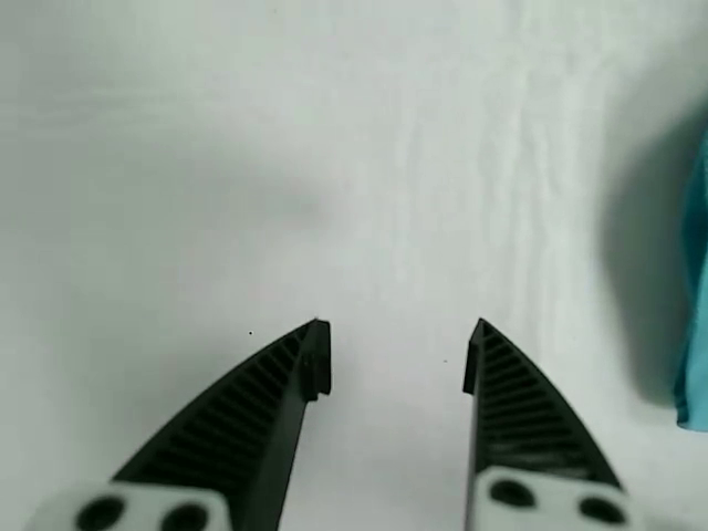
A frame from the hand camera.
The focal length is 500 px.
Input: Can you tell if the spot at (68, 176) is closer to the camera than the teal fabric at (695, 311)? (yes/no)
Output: no
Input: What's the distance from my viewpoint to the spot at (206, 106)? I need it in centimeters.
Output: 18.4 cm
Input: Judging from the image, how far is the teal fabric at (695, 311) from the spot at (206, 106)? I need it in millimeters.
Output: 183 mm
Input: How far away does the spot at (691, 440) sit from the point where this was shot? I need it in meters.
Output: 0.186 m
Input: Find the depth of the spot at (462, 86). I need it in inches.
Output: 6.6 in
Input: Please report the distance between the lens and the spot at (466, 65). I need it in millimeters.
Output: 165 mm
